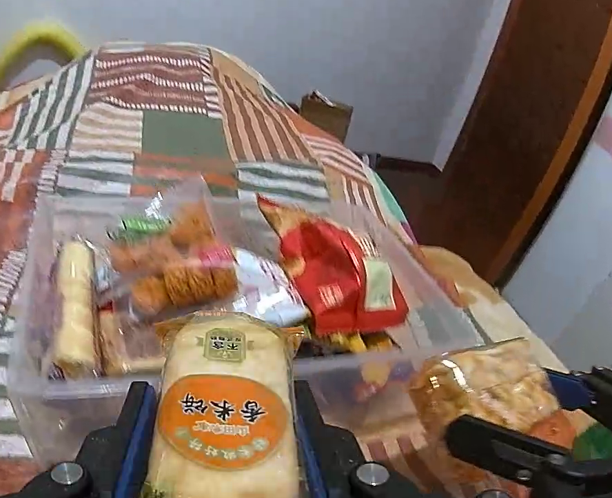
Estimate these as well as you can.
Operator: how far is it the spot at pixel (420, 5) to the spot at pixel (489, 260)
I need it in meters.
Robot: 1.26 m
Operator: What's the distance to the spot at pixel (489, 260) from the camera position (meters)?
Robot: 1.96 m
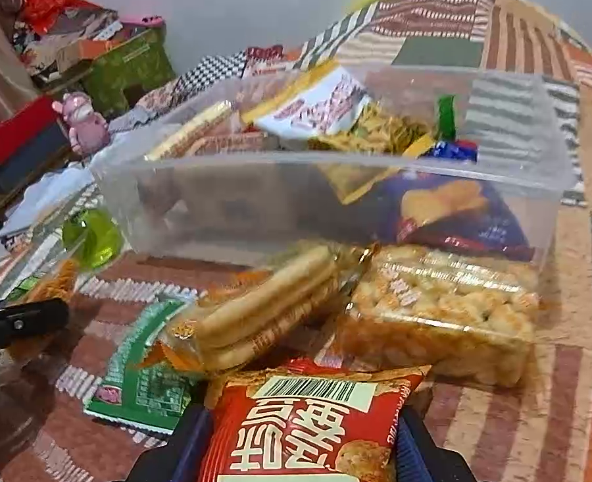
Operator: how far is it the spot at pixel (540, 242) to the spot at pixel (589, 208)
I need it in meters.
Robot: 0.12 m
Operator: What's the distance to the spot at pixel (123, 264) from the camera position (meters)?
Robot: 0.28 m
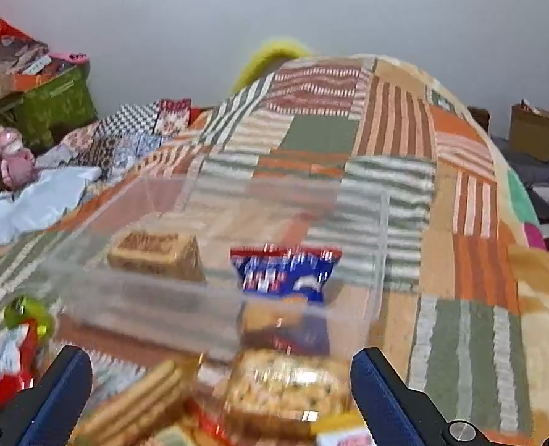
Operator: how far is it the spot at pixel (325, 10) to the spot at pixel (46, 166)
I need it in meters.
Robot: 1.22 m
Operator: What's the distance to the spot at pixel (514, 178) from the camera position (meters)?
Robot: 0.51 m
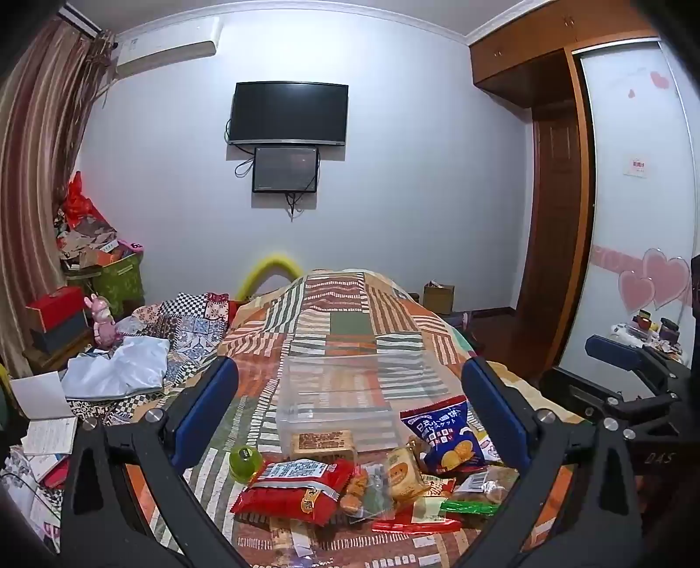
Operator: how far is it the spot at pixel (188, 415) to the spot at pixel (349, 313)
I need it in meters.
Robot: 0.68 m
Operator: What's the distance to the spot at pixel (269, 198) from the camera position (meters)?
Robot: 1.58 m
